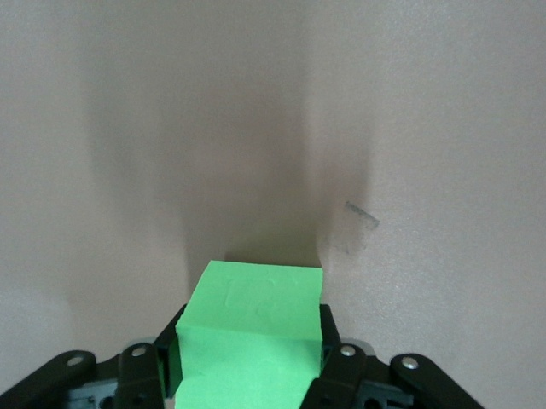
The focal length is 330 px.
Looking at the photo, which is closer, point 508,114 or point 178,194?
point 508,114

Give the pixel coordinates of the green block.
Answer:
(251, 319)

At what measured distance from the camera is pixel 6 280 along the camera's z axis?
0.210 metres

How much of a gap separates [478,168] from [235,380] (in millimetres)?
143

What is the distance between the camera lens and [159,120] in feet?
0.561

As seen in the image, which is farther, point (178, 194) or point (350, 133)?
point (178, 194)

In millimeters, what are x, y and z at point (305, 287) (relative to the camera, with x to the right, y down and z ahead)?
(14, 37, 154)

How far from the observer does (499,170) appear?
153 mm

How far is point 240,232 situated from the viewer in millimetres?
180

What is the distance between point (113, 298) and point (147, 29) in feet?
0.504

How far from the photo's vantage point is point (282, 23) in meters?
0.152

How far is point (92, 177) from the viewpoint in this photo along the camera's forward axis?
18.4 cm

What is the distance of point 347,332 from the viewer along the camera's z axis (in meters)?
0.185

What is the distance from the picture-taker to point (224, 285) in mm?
151

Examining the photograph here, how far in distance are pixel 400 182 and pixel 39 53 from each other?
197 mm

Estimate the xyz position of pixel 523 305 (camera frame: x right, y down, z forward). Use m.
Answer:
(0.126, 0.050, 0.167)

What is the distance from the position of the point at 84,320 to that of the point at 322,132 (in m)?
0.188
